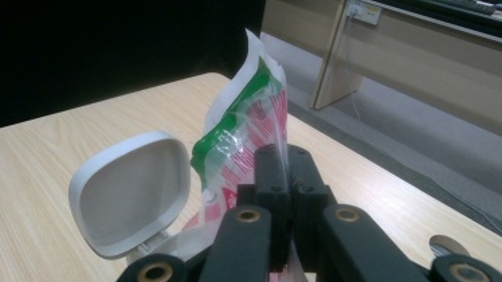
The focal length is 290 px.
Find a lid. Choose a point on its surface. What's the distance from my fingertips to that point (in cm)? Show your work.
Where the fingertips would meet: pixel (274, 164), depth ≈ 11.2 cm
Lid: pixel (128, 190), depth ≈ 17.6 cm
Forward = object depth - fingertip depth = 17.6 - 11.2 = 6.4 cm
Right of the fingertips ≈ -8.3 cm
Down from the fingertips ≈ 1.9 cm
Total distance = sqrt(forward^2 + right^2 + down^2) = sqrt(6.4^2 + (-8.3)^2 + 1.9^2) = 10.7 cm
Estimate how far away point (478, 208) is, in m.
1.431
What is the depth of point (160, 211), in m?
0.210
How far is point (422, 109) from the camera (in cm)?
218.7
